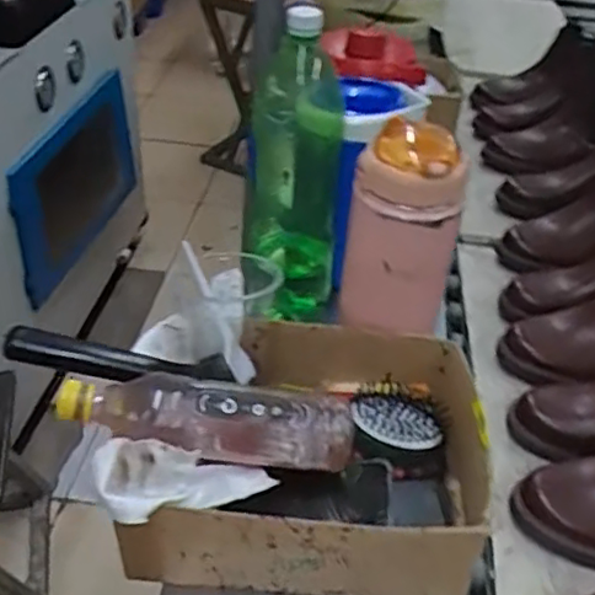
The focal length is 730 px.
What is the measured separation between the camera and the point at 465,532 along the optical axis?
19.71 inches

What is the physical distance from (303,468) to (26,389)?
1071mm

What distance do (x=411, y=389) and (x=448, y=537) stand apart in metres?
0.172

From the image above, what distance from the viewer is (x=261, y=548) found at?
0.515 m

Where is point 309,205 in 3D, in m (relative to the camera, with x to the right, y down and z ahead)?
(0.013, -0.101, 0.799)

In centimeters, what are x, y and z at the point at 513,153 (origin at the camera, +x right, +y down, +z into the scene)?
(34.0, -22.7, 113.7)

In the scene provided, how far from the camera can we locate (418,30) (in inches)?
56.86

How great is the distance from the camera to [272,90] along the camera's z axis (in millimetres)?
667

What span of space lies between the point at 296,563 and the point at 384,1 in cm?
122.2

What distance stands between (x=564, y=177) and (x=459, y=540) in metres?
0.683

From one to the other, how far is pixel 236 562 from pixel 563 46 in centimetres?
113.1

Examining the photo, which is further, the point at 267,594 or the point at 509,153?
the point at 509,153

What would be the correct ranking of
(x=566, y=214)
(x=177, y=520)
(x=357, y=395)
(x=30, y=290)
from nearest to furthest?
(x=177, y=520), (x=357, y=395), (x=566, y=214), (x=30, y=290)

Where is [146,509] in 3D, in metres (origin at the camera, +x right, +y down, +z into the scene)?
(-0.099, 0.140, 0.486)

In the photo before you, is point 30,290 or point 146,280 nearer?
point 30,290

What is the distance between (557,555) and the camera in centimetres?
64.3

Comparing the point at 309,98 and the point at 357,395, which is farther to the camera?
the point at 309,98

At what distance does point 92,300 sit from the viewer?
1.963 metres

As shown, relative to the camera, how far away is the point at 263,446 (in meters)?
0.566

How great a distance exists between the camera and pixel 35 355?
568 mm

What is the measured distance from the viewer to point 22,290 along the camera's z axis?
55.03 inches

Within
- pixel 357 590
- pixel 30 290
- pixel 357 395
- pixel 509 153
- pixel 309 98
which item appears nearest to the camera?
pixel 357 590

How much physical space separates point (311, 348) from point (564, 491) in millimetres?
256
